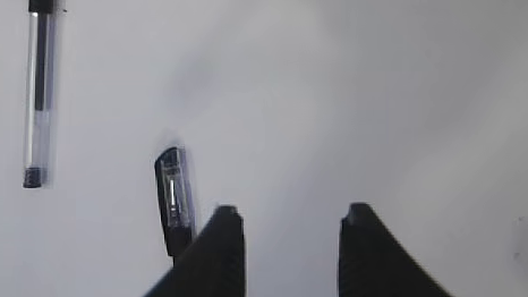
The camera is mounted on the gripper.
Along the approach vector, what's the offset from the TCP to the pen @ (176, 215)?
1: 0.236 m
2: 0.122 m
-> 2
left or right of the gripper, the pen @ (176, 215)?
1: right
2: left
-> 2
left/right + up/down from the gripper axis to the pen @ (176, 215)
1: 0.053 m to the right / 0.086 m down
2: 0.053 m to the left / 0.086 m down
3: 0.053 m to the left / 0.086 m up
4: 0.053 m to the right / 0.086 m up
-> 2
